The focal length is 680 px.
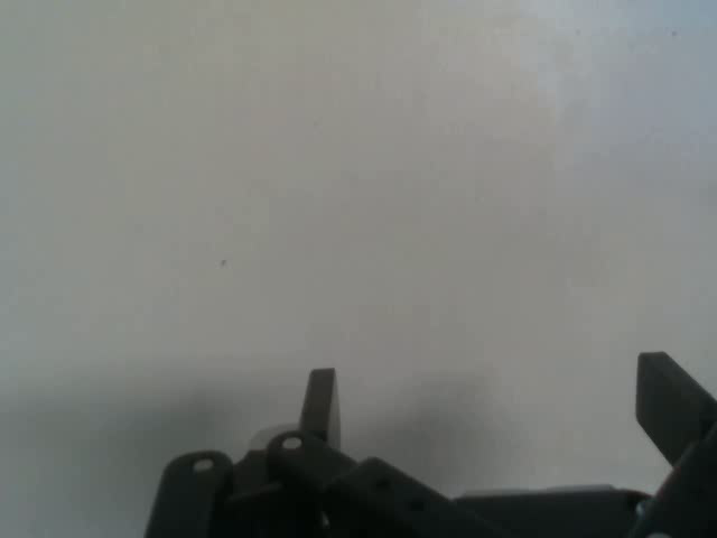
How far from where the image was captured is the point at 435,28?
265 mm
